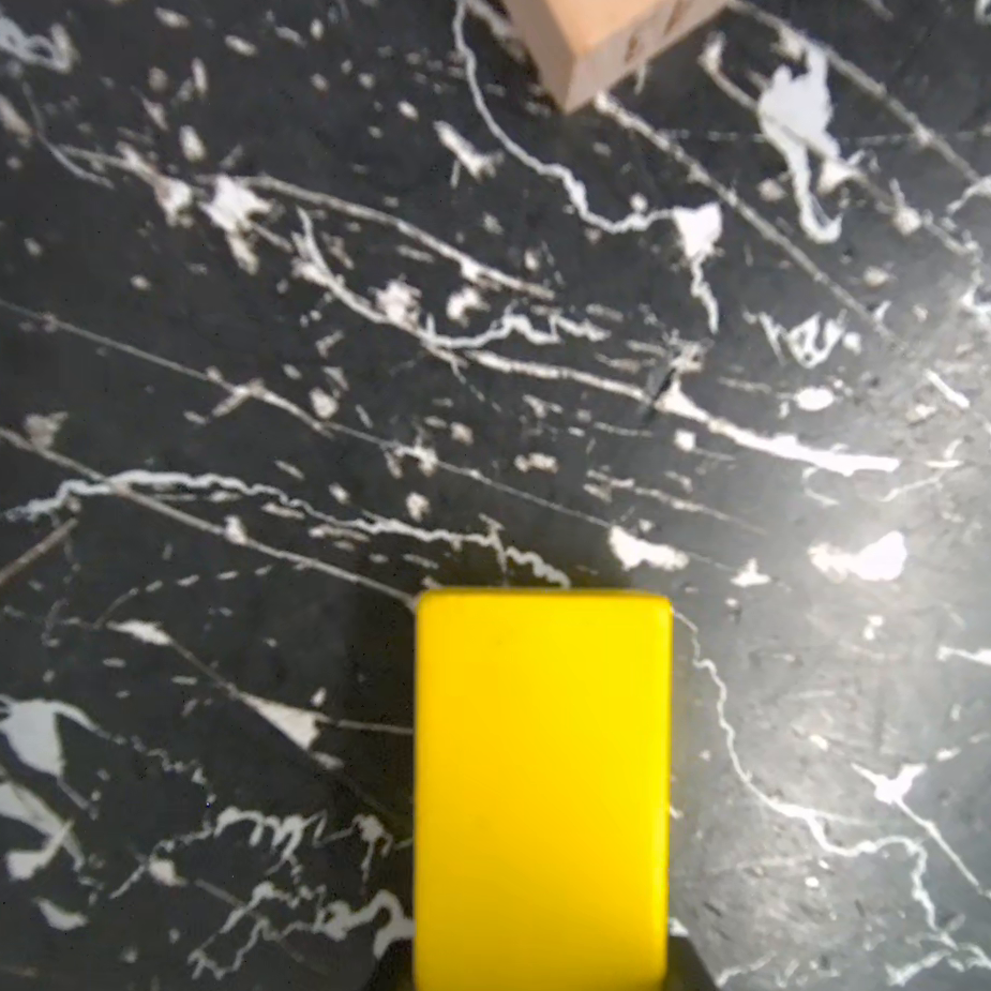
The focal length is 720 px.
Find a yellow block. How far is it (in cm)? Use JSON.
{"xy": [541, 667], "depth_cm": 7.7}
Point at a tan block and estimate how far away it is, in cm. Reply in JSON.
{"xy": [605, 2], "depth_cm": 7.5}
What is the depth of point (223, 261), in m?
0.089
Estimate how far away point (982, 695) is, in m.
0.105
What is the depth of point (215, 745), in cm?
9.7
